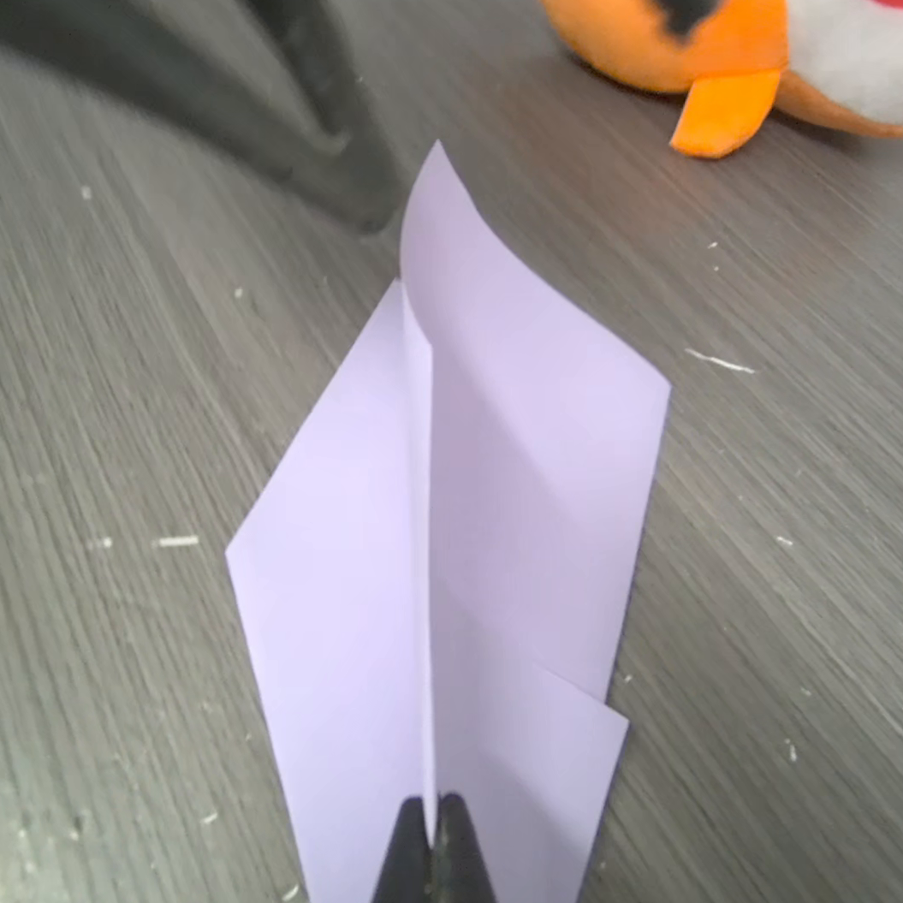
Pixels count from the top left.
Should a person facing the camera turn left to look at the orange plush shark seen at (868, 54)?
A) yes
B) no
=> A
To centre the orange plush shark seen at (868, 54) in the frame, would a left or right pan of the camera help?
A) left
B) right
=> B
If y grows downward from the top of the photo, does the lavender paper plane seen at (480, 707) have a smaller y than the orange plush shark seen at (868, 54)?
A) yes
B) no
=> B
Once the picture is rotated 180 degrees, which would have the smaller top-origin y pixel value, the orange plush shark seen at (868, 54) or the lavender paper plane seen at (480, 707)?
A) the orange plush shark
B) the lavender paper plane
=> B
